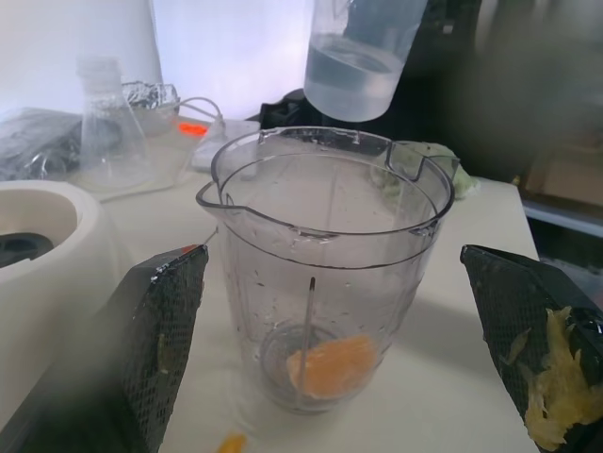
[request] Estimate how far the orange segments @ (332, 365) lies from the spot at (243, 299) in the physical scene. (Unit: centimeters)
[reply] That's roughly 7.0 centimeters.
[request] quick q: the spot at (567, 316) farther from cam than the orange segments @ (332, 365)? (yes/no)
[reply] No
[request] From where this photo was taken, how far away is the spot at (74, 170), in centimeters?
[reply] 53.0 centimeters from the camera.
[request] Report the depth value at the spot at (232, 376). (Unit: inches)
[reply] About 11.4 inches from the camera.
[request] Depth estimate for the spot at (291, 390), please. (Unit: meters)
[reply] Maybe 0.238 meters.
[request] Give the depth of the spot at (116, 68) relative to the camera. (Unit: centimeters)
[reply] 48.5 centimeters.
